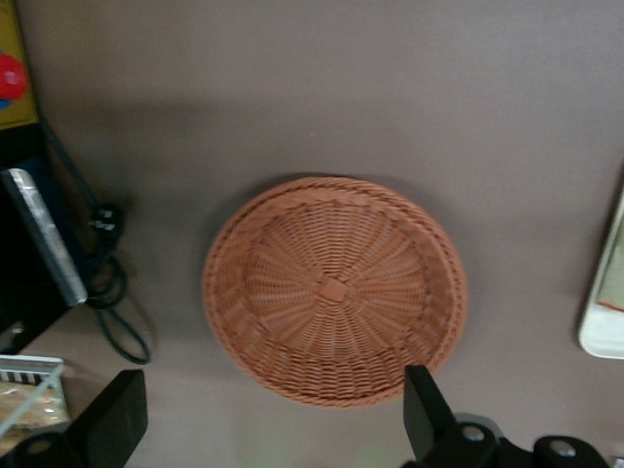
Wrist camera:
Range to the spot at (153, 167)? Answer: roughly 51.5 centimetres
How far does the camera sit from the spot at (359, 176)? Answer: roughly 48.9 centimetres
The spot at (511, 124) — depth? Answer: roughly 44.9 centimetres
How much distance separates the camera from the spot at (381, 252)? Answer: roughly 50.4 centimetres
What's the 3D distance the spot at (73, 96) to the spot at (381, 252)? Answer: roughly 38.1 centimetres
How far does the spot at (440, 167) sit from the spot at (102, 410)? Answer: roughly 42.3 centimetres
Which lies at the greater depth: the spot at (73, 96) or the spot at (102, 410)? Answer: the spot at (73, 96)
